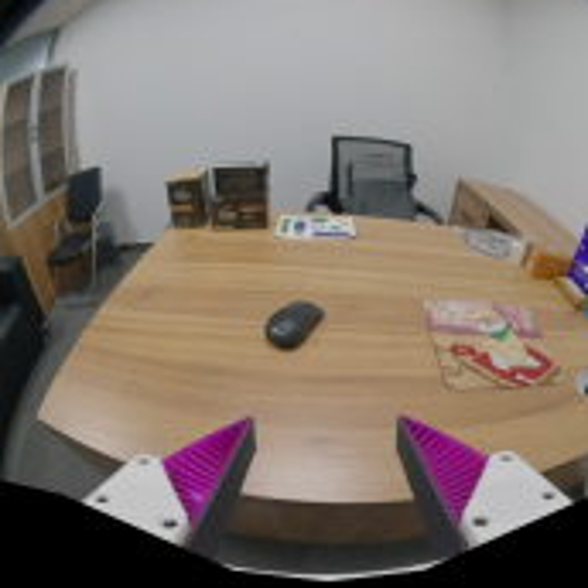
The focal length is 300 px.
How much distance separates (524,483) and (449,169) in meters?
2.046

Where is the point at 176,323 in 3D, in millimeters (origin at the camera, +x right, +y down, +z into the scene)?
(-204, 47, 486)

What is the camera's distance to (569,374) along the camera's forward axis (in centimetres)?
35.1

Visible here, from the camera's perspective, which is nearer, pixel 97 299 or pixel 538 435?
pixel 538 435

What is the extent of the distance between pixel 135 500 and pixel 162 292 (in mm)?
537

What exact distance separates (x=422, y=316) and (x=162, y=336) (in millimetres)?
446

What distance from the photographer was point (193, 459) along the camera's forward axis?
10.9cm

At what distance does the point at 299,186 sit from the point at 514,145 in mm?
1481

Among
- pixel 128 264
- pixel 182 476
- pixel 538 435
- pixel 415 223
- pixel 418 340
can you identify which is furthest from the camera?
pixel 128 264

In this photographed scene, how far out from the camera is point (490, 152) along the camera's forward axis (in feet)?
4.945

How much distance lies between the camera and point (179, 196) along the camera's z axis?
726 millimetres

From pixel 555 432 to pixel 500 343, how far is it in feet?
0.638

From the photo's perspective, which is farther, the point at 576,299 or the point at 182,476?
the point at 576,299

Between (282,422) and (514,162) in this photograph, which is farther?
(514,162)

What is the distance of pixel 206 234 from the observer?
2.476ft

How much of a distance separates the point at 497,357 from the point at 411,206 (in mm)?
1059

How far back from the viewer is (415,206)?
4.329 feet

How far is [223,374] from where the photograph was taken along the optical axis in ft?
1.319

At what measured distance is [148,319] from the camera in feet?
1.622

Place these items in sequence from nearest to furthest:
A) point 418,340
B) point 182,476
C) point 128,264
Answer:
1. point 182,476
2. point 418,340
3. point 128,264

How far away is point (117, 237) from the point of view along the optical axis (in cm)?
218.2

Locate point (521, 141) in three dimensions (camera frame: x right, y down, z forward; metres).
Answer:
(1.359, -0.986, 1.253)

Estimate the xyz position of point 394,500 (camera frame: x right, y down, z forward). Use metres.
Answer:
(0.102, 0.222, 0.251)
